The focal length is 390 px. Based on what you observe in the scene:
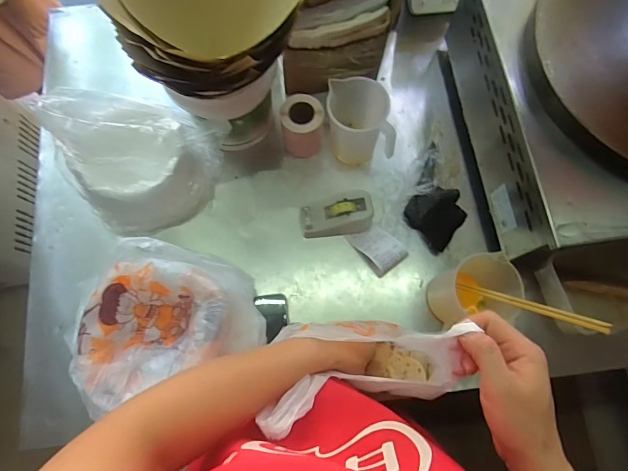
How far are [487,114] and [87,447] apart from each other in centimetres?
62.8

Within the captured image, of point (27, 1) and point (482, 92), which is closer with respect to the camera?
point (482, 92)

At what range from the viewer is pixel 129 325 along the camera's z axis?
546 millimetres

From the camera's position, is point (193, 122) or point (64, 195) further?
point (64, 195)

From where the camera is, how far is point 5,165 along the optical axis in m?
1.17

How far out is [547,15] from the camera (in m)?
0.50

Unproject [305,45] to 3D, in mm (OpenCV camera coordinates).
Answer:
(-13, -285, 585)

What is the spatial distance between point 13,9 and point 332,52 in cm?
83.2

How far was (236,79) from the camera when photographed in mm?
473

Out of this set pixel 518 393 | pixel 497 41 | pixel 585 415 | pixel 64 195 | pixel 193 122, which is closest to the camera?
pixel 518 393

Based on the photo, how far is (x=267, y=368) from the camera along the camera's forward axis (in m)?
0.38

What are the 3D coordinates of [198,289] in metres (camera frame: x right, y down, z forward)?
(-0.151, 0.071, 0.512)

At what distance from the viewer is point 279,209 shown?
663 millimetres

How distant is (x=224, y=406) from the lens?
1.120ft

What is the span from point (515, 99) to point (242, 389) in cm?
47.7

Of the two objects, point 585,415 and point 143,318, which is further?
point 585,415

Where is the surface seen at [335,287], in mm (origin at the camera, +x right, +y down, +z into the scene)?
(35, 84, 630)

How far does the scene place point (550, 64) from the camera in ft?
1.57

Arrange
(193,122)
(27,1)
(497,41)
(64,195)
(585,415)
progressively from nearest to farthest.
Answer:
(497,41)
(193,122)
(64,195)
(27,1)
(585,415)

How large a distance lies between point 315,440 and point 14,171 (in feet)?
4.31

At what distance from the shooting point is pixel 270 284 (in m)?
0.64

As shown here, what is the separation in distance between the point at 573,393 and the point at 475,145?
1213 millimetres

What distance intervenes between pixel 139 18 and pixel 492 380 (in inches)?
21.40
